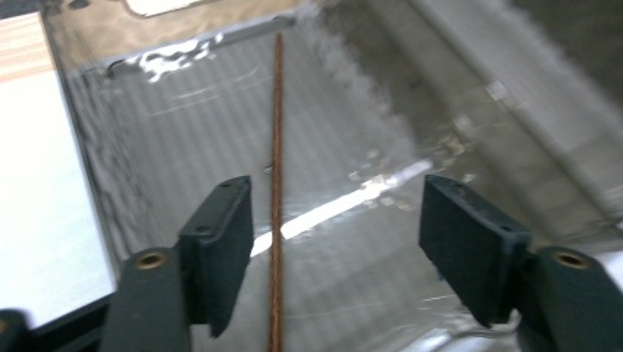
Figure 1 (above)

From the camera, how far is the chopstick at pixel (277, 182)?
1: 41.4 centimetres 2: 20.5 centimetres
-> 2
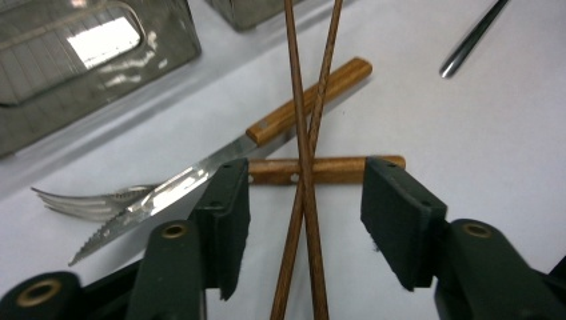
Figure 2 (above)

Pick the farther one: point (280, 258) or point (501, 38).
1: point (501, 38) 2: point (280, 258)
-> 1
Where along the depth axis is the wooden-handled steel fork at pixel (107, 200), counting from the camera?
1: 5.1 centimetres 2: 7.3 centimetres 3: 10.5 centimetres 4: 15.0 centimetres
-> 4
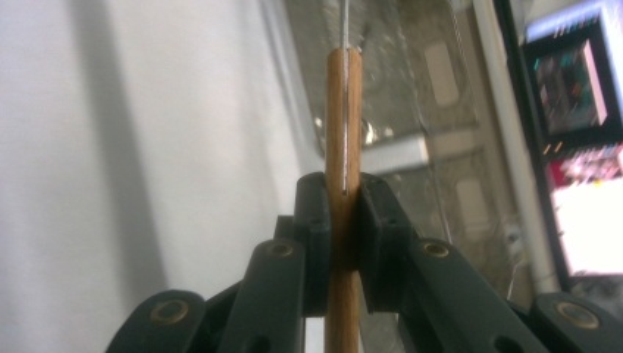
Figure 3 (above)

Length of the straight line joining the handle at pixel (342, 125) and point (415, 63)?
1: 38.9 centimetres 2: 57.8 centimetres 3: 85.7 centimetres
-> 1
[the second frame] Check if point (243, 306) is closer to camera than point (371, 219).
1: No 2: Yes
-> 1
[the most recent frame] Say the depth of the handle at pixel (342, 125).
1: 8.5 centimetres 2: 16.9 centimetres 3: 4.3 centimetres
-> 1
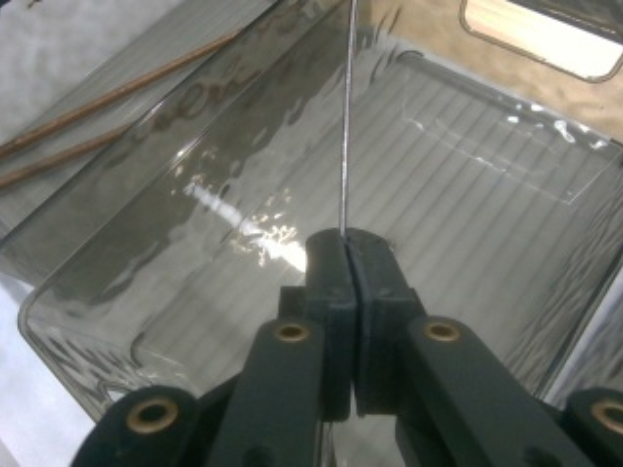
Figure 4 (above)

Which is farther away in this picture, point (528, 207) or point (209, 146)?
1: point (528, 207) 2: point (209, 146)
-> 1
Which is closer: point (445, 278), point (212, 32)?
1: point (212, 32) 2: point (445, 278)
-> 2
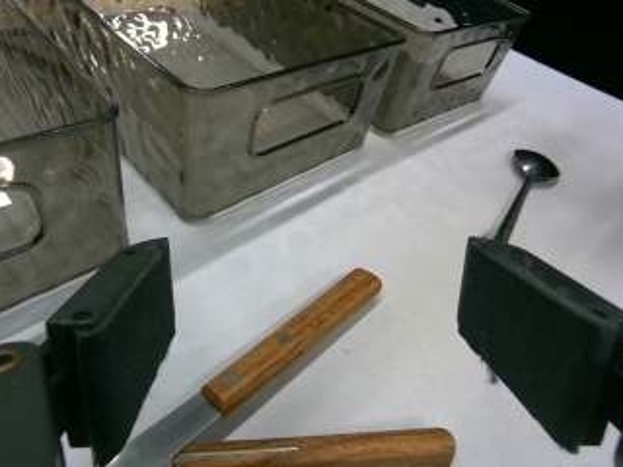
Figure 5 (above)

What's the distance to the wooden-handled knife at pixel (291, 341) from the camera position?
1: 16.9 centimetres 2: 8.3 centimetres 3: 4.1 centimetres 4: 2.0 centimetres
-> 1
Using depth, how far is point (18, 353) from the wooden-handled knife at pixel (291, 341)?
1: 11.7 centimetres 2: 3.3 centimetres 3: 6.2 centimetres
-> 1
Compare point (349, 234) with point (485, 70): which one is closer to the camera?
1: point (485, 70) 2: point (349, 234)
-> 2
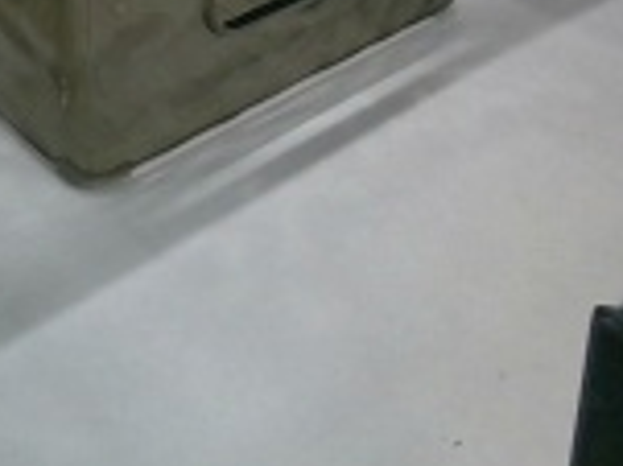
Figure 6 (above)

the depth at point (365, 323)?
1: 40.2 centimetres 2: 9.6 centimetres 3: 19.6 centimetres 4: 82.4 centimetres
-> 3
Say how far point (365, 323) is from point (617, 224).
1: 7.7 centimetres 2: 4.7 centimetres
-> 1
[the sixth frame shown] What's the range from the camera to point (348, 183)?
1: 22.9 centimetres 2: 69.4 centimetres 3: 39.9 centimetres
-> 1
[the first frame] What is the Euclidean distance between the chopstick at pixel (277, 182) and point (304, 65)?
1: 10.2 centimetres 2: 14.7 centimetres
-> 1
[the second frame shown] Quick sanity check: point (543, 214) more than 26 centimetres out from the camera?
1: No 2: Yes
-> 1
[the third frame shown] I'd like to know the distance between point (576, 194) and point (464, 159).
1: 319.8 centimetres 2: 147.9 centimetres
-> 2
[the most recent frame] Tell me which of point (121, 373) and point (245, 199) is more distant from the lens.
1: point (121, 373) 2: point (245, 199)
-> 2
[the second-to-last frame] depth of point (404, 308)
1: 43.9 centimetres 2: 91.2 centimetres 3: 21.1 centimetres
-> 3
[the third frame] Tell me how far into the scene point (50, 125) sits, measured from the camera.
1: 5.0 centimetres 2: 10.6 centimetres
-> 2
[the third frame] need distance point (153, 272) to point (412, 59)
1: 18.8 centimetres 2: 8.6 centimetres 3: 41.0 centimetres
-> 3
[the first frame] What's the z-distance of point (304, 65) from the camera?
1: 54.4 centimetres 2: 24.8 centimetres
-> 2
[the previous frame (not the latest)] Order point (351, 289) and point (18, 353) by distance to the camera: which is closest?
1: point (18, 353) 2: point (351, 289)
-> 1
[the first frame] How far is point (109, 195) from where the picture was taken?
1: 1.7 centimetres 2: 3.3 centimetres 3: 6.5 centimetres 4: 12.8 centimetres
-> 4
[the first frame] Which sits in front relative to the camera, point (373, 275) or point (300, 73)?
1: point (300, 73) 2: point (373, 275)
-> 2
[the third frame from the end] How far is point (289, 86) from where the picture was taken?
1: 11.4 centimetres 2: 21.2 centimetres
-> 2
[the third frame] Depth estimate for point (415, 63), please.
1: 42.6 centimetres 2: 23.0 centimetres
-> 1
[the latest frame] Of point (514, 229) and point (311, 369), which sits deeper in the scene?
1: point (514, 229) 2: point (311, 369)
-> 1
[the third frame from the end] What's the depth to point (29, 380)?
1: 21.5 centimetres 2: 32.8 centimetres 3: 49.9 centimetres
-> 1
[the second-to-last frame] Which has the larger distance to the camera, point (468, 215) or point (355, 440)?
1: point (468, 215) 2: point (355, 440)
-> 1
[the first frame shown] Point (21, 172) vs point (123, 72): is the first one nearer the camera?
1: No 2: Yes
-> 2
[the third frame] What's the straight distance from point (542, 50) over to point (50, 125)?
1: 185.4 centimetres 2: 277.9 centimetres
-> 1
